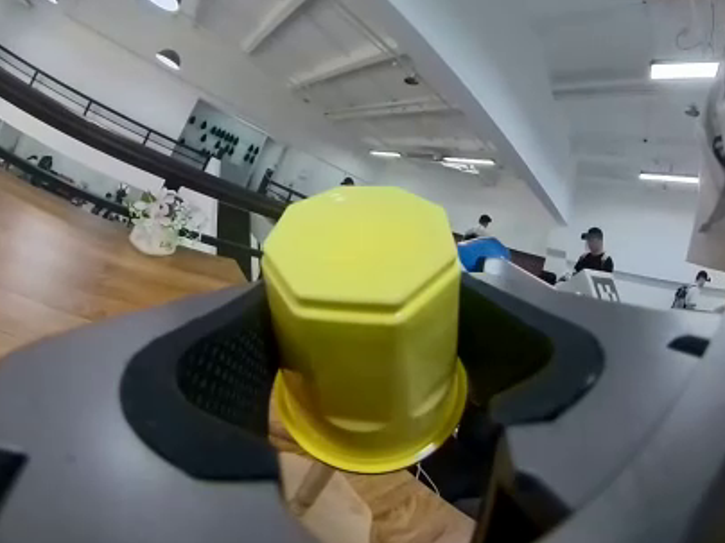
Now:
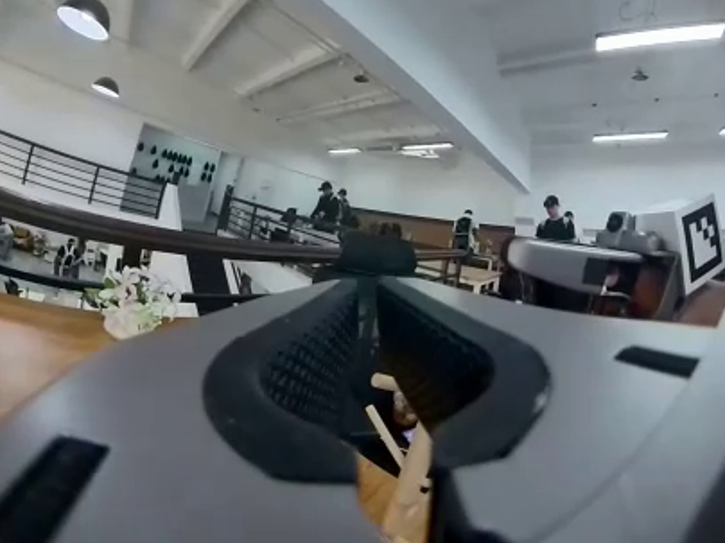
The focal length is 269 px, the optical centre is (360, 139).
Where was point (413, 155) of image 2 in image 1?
[453, 167]
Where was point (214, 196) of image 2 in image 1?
[253, 177]
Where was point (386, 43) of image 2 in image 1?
[438, 43]
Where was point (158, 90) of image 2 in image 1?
[217, 69]
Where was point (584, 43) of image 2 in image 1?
[638, 71]
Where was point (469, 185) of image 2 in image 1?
[505, 207]
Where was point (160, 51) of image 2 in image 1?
[223, 33]
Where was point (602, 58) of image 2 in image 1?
[656, 88]
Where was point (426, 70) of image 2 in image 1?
[475, 76]
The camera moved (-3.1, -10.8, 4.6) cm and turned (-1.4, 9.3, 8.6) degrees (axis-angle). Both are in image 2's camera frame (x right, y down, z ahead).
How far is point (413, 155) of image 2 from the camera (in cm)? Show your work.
Same point in image 1: (453, 167)
Lens distortion: small
Corrected for the turn = (453, 167) rotated by (1.4, -9.3, -8.6) degrees = (409, 149)
Parallax in y = 149 - 155 = -6 px, too small to triangulate
Depth ≈ 623.9 cm
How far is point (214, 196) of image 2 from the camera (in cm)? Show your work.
Same point in image 1: (253, 177)
Lens distortion: too large to triangulate
Depth ≈ 649.0 cm
